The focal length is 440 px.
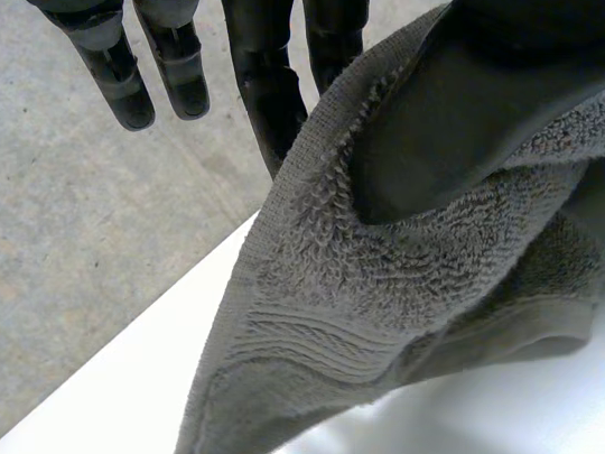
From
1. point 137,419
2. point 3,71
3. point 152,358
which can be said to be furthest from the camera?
point 3,71

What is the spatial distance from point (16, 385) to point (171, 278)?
0.825 ft

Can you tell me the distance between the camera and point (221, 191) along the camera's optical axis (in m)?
0.743

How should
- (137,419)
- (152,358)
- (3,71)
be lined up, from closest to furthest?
(137,419) < (152,358) < (3,71)

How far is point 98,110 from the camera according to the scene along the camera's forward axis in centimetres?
65.3

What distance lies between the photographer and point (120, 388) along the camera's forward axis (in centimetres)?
50.4

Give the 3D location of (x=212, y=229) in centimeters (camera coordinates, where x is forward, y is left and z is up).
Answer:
(73.7, 14.9, -0.4)

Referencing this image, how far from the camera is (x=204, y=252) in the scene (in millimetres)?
731

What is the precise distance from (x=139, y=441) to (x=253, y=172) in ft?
1.571

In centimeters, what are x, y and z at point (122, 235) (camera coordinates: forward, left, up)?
(67.3, 27.1, -1.4)

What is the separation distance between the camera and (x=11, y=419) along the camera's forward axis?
613 millimetres

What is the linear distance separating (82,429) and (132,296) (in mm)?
236

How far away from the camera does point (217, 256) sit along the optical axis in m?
0.697

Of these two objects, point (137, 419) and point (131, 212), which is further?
point (131, 212)

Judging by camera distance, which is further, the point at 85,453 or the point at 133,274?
the point at 133,274

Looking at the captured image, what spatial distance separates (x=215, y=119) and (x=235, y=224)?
0.580 feet

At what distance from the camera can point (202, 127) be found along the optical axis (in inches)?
28.53

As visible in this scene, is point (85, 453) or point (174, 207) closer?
point (85, 453)

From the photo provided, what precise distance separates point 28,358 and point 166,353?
254 mm

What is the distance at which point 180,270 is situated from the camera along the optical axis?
0.714 metres

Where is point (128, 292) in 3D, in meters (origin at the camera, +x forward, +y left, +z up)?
(0.679, 0.266, -0.100)

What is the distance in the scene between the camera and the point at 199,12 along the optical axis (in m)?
0.716

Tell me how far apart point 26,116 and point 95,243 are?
194 mm
